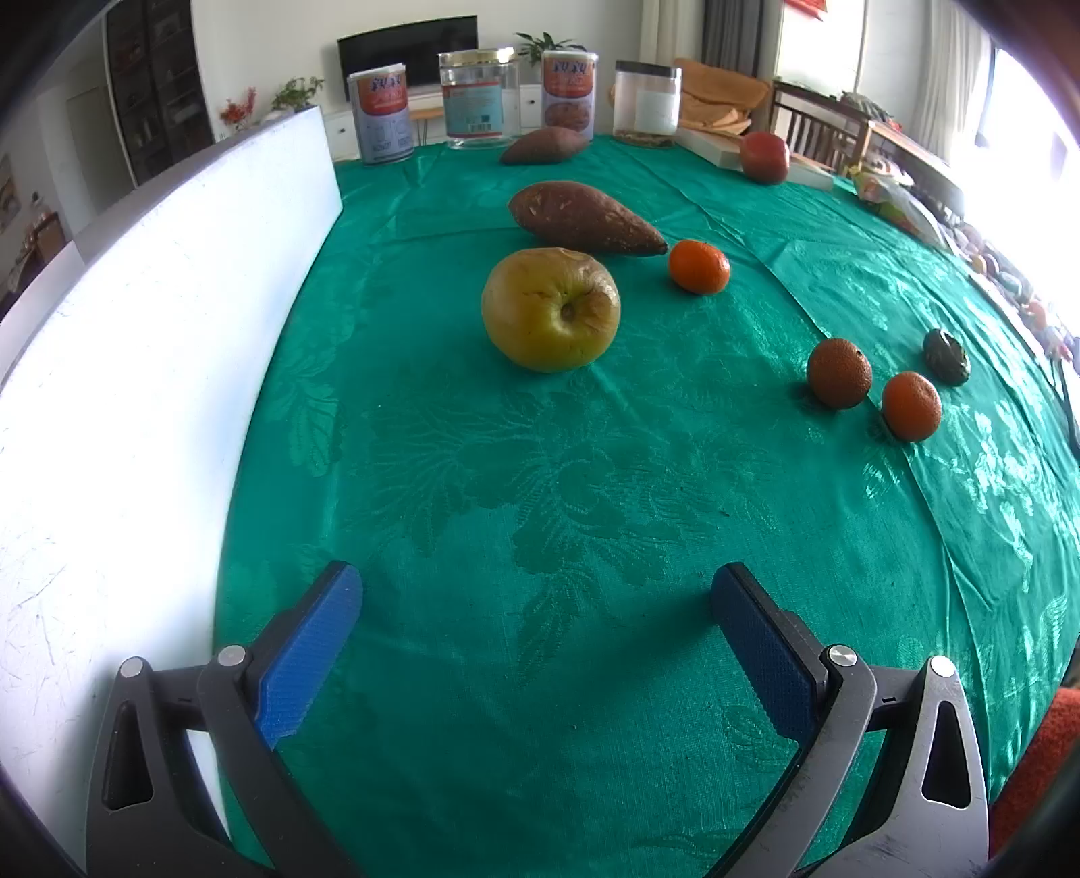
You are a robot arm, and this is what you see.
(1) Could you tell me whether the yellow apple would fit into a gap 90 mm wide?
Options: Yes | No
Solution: Yes
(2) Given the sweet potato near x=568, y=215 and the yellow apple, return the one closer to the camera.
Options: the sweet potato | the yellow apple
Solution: the yellow apple
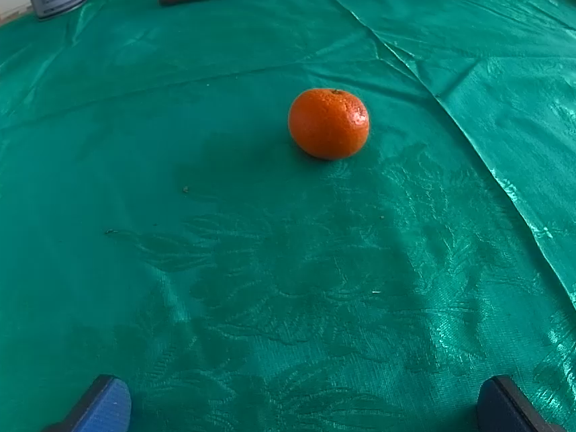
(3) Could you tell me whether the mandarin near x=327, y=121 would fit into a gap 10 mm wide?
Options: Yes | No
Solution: No
